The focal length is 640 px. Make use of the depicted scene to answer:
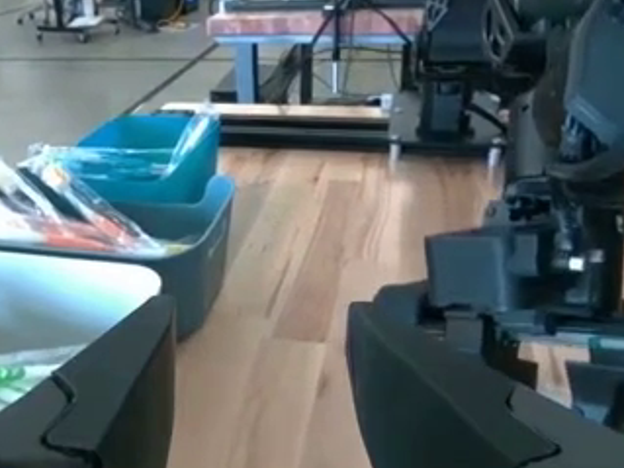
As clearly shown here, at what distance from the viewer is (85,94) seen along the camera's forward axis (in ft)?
12.856

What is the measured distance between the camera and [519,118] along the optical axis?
0.353 meters

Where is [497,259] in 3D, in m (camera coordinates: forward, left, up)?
(0.282, -0.076, -0.011)

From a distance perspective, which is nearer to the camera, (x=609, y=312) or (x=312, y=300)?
(x=609, y=312)

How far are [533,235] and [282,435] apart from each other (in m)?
0.178

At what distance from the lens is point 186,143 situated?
2.065ft

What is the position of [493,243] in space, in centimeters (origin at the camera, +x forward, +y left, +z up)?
(28.2, -7.5, -0.4)

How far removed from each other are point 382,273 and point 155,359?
1.479ft

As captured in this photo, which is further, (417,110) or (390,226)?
(417,110)

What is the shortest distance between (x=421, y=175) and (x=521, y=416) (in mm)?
649

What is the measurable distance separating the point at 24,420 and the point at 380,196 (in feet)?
1.999

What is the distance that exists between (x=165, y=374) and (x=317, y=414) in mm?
307

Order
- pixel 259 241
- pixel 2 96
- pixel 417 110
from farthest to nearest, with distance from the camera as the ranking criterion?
1. pixel 2 96
2. pixel 417 110
3. pixel 259 241

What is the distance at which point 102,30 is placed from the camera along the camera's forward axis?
5243 millimetres

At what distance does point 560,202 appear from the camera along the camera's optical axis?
30.7cm

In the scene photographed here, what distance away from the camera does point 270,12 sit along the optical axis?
1.745 meters

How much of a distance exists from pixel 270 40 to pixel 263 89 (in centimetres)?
23.2

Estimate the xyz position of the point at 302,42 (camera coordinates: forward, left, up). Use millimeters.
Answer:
(1727, 32, 519)

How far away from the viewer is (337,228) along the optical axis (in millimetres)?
597

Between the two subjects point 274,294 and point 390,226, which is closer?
point 274,294

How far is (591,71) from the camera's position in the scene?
263 millimetres

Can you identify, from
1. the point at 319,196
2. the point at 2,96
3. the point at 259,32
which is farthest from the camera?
the point at 2,96

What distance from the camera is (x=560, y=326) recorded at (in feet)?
1.011
